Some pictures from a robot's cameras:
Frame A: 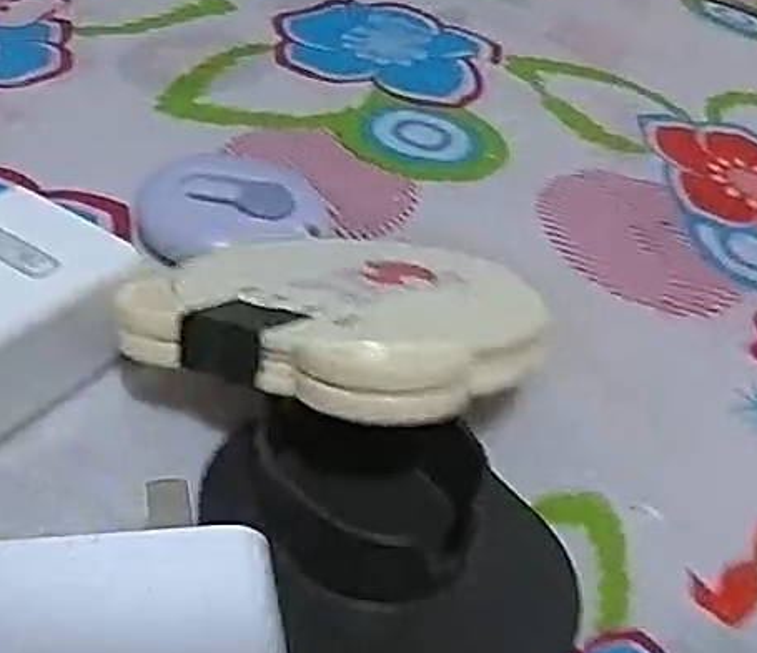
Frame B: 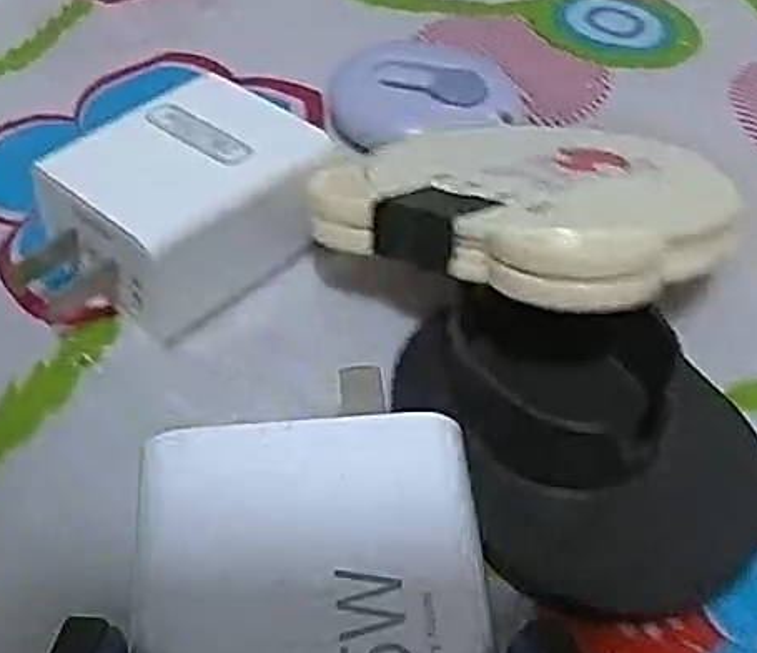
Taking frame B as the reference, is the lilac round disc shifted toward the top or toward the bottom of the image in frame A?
toward the bottom
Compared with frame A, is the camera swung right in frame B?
no
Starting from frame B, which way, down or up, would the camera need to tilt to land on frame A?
up
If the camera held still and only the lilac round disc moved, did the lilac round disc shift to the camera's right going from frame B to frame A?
no
